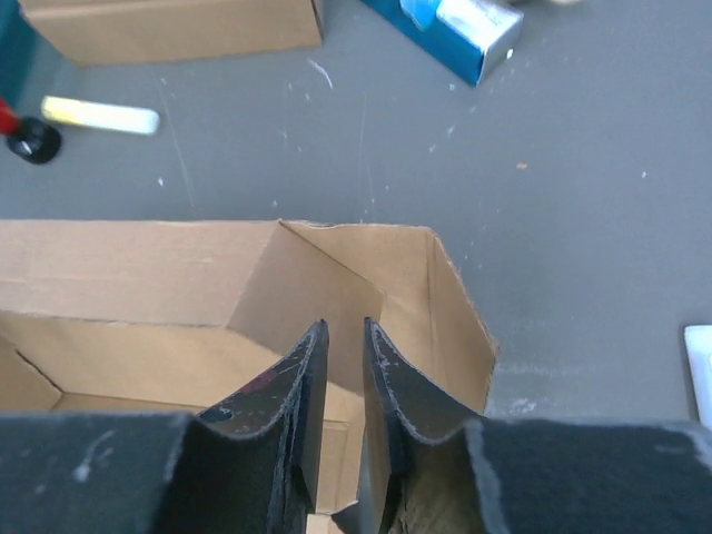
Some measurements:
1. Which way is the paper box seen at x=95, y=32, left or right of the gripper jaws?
left
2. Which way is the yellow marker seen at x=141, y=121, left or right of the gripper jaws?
left
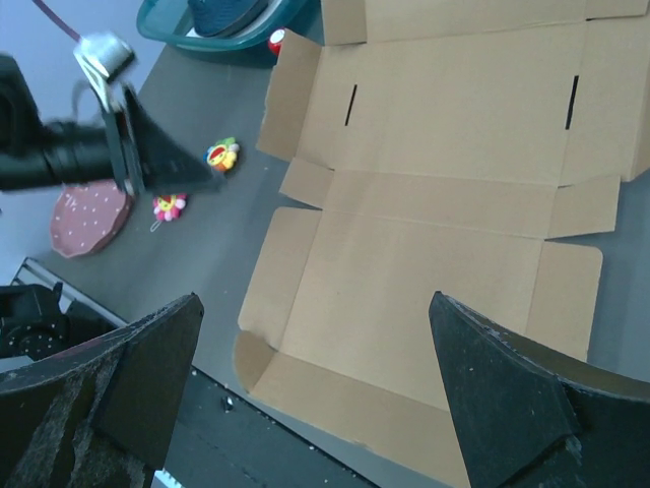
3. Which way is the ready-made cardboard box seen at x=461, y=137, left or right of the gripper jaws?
right
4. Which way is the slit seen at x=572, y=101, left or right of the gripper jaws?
right
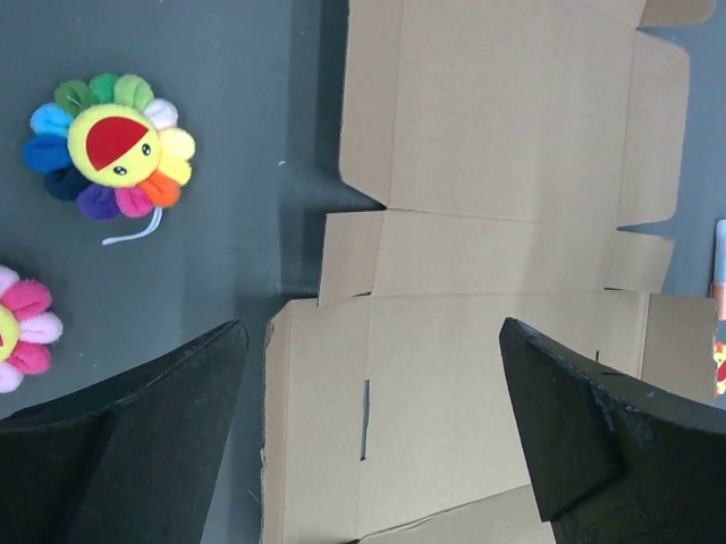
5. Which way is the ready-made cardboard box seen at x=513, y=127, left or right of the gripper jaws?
right
